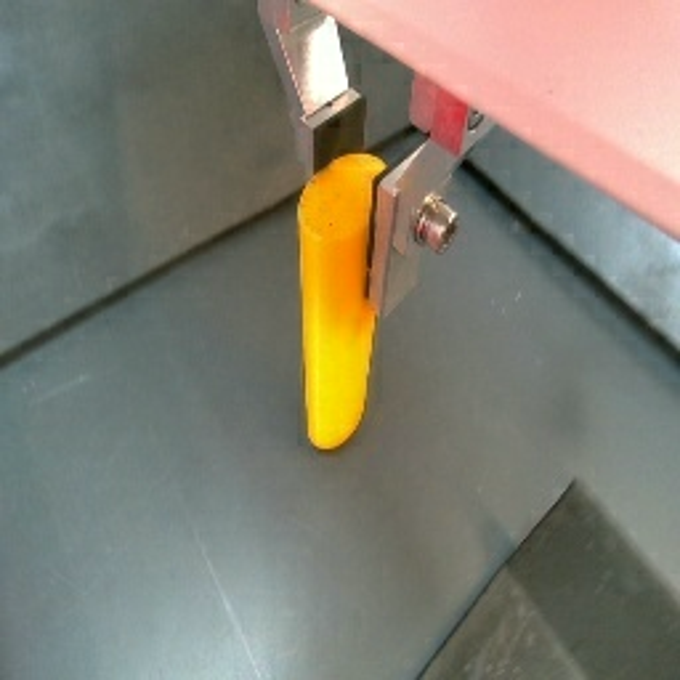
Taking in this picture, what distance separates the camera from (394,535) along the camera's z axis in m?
0.187

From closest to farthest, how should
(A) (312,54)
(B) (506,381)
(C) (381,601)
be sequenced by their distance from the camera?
(A) (312,54) → (C) (381,601) → (B) (506,381)

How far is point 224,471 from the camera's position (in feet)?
0.648

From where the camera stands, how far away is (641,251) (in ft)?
0.797

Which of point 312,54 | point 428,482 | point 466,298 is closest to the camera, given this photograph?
point 312,54

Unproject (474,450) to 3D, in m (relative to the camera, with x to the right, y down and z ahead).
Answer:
(0.071, 0.040, 0.208)

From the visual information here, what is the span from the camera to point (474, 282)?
0.259m

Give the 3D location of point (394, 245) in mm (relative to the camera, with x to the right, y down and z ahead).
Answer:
(17, -20, 116)

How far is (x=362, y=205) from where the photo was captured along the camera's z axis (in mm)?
125

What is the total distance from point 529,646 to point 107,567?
0.176m

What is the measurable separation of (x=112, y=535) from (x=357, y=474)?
112mm

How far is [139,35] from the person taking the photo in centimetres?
22.7

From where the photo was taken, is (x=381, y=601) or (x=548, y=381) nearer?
(x=381, y=601)

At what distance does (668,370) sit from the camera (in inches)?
9.22

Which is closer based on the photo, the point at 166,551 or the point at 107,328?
the point at 166,551

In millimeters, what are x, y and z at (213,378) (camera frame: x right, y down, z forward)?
(-63, 14, 220)

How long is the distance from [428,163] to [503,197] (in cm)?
21.4

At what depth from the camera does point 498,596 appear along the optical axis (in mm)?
171

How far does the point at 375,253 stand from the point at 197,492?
0.126 meters

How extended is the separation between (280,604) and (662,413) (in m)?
0.212

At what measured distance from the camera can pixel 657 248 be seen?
0.784 ft

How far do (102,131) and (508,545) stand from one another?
0.259m

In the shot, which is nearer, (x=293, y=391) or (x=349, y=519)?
(x=349, y=519)
